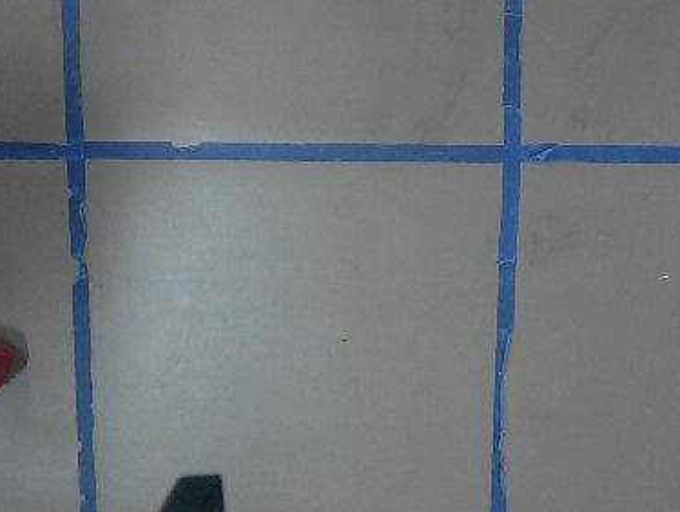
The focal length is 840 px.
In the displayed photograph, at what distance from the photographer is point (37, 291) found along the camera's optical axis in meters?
0.50

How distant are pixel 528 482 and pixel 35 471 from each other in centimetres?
29.1

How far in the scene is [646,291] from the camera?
0.47 m

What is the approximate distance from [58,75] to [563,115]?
0.28 meters

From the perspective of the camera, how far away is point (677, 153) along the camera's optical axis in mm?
454

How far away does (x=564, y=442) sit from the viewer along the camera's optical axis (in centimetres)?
49.3

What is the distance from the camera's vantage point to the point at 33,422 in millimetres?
518

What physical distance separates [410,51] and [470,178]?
7.8 centimetres

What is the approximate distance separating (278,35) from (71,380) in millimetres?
233

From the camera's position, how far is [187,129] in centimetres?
47.6

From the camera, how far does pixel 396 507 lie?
1.672 feet

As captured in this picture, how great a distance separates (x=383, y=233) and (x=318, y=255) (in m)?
0.04

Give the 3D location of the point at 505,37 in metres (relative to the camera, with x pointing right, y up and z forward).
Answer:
(0.091, 0.120, 0.450)

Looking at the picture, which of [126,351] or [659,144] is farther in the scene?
[126,351]

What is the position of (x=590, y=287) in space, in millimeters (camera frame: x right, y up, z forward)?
(143, -18, 474)

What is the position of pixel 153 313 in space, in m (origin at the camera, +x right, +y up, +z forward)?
(-0.107, -0.032, 0.499)

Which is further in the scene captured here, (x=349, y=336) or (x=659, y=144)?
(x=349, y=336)

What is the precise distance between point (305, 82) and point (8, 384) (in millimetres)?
247

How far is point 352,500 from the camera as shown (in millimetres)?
511

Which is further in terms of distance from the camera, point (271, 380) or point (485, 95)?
point (271, 380)

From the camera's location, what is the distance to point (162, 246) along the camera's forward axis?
1.610 feet
